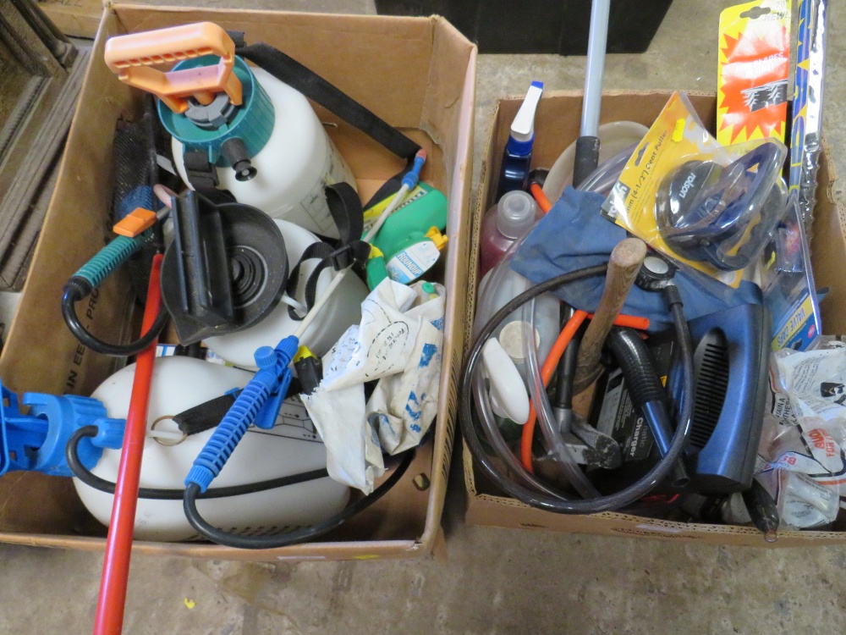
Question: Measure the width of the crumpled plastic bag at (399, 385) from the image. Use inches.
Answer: Probably around 4.1 in.

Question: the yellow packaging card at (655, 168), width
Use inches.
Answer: It measures about 4.4 in.

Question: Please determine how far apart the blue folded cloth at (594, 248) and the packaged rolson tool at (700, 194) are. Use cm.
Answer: Roughly 11.8 cm in a straight line.

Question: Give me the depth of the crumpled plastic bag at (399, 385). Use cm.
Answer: Depth: 53.7 cm.

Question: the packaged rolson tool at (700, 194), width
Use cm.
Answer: The packaged rolson tool at (700, 194): about 12.3 cm.

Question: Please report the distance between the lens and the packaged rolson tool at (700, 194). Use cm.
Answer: About 60.7 cm from the camera.

